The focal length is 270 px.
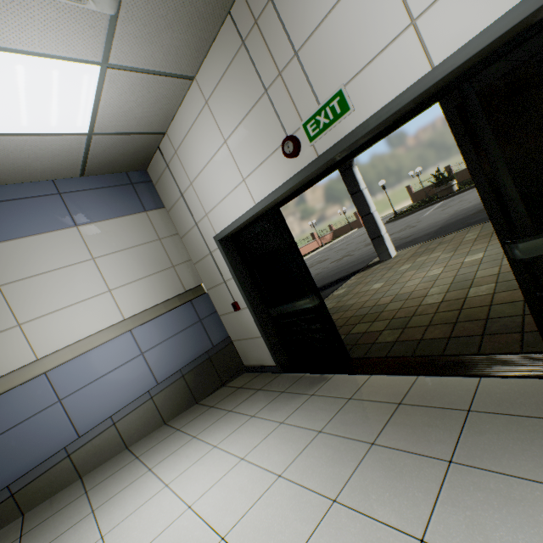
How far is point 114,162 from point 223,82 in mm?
2131

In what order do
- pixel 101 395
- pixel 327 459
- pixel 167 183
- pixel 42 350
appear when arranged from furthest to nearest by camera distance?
pixel 167 183, pixel 101 395, pixel 42 350, pixel 327 459

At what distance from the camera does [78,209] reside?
384cm

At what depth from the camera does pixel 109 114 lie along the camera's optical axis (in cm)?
308

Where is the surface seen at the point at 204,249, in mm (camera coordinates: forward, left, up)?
(4328, 1062, 358)

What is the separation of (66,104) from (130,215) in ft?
5.77

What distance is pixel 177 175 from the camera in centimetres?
410

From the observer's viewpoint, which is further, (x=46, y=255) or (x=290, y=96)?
(x=46, y=255)

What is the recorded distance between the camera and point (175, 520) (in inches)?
75.7

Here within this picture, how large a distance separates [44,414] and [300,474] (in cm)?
303

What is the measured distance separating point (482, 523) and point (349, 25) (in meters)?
3.06

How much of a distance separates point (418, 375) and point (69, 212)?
4732 mm

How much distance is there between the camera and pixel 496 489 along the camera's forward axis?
52.4 inches

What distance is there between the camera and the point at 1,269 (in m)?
3.18

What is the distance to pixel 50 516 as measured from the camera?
101 inches

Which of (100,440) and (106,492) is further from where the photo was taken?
(100,440)

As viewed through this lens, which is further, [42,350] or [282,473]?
[42,350]

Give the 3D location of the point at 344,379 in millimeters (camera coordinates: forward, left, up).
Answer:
(3098, -828, -1234)

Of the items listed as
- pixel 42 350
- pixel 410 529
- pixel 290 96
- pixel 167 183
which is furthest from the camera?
pixel 167 183

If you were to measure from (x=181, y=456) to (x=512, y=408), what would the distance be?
2.85m

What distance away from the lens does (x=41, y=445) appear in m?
3.01

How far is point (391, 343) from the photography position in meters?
3.39

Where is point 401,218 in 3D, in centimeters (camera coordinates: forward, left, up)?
(2034, -976, 397)
